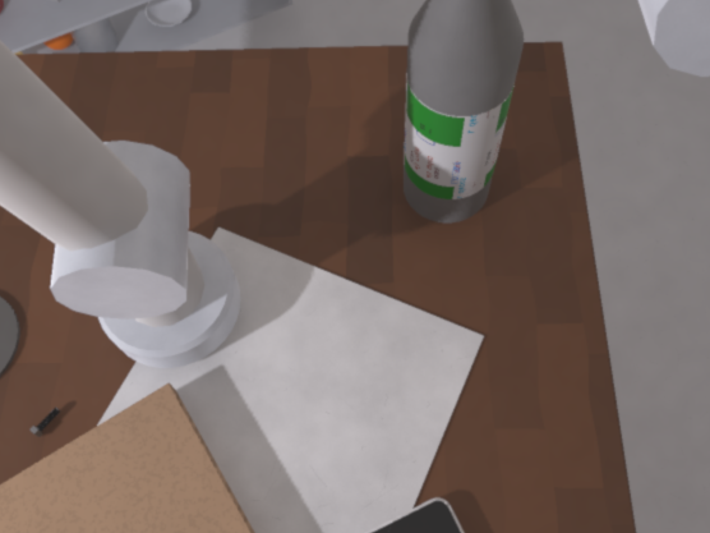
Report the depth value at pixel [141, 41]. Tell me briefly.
Estimated at 161.4 cm.
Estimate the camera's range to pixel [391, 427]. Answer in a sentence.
I'd estimate 55.6 cm.
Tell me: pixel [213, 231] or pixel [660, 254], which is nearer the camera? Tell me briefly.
Pixel [213, 231].
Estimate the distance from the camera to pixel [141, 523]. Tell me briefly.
Approximately 51.3 cm.
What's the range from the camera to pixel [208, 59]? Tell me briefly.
Looks like 72.2 cm.
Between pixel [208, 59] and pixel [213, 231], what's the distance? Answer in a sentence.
They're about 19.6 cm apart.
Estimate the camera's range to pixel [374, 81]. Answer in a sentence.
Its depth is about 70.2 cm.
